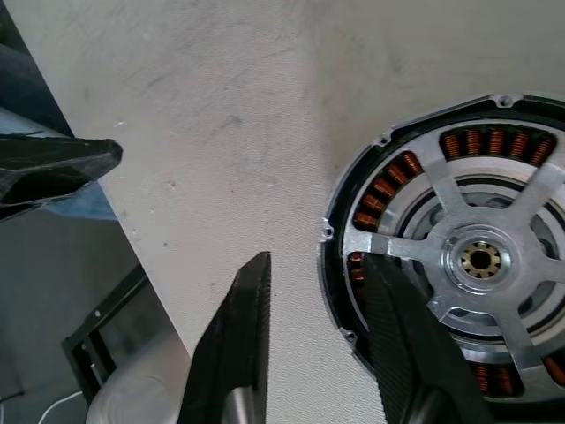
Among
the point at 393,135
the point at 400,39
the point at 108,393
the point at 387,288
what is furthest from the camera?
the point at 108,393

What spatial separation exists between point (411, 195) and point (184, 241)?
11.6 cm

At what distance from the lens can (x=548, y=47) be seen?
0.12 m

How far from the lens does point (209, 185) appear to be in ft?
0.56

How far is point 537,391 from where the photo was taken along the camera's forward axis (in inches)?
3.29

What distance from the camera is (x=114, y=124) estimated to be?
198 millimetres

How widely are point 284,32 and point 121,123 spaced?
104 millimetres

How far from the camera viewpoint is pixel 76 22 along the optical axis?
21.4cm

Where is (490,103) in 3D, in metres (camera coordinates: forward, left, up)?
(0.093, -0.056, 0.028)

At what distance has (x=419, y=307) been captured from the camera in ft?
0.24

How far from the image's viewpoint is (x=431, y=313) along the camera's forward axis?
7.3 cm

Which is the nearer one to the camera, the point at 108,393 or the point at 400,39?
the point at 400,39

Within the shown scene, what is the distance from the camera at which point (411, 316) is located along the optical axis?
71mm

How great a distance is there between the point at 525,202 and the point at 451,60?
2.65 inches

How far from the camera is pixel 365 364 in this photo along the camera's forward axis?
0.10 metres

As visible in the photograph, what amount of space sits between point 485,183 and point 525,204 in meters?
0.01

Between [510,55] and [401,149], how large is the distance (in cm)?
6.4

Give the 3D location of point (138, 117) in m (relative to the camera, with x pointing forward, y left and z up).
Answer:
(0.191, 0.078, 0.051)

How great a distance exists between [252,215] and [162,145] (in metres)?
0.07

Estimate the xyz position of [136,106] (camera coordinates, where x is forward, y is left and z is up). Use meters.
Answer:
(0.192, 0.079, 0.057)

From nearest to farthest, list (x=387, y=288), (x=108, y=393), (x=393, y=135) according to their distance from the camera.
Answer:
(x=387, y=288), (x=393, y=135), (x=108, y=393)

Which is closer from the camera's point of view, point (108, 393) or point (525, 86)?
point (525, 86)

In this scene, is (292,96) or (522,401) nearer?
(522,401)
